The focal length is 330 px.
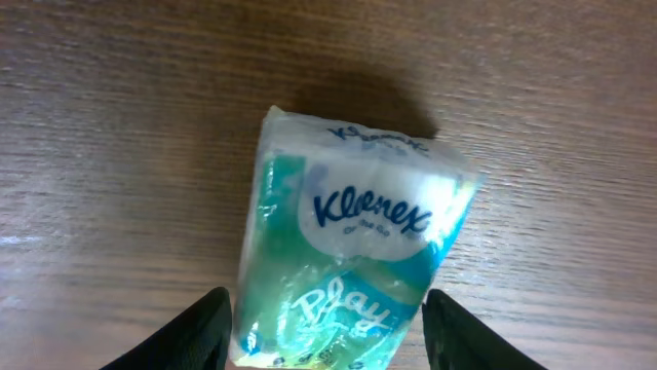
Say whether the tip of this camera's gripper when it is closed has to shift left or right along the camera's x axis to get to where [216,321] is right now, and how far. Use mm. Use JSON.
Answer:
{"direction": "left", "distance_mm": 27}

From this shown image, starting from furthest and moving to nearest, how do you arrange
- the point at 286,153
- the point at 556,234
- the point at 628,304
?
the point at 628,304 > the point at 556,234 > the point at 286,153

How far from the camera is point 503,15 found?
85 millimetres

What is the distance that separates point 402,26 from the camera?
3.33 inches

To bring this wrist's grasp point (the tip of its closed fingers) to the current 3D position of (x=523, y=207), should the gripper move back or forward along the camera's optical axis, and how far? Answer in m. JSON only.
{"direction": "forward", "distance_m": 0.018}

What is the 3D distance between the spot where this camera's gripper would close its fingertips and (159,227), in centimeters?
5.9

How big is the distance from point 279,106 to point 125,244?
7.0 cm

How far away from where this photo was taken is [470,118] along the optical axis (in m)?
0.097

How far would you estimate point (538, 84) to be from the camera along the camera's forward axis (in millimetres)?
94

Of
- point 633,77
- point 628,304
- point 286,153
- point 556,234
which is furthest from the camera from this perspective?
point 628,304

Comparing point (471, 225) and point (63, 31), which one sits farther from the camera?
point (471, 225)

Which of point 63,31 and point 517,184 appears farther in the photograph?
point 517,184

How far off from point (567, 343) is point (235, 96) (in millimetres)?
175

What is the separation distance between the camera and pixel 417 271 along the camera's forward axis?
0.081 meters

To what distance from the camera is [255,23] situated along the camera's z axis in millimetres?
82

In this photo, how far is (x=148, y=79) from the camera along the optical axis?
87mm

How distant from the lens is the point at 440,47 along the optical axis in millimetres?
88

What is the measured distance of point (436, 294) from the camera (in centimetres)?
8.7

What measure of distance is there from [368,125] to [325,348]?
63 millimetres

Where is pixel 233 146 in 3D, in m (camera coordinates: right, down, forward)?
(-0.027, -0.011, 0.096)

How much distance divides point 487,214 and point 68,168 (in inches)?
5.20

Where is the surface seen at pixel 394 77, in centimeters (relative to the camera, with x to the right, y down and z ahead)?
(1.9, -2.9, 9.0)

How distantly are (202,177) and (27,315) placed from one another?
90 millimetres

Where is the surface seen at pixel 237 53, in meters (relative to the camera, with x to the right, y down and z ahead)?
(-0.023, -0.033, 0.085)

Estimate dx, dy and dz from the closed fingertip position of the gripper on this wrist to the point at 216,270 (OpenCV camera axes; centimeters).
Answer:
(-3.8, -0.4, 2.2)

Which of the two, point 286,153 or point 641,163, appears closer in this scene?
point 286,153

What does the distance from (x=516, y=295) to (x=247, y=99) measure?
126 millimetres
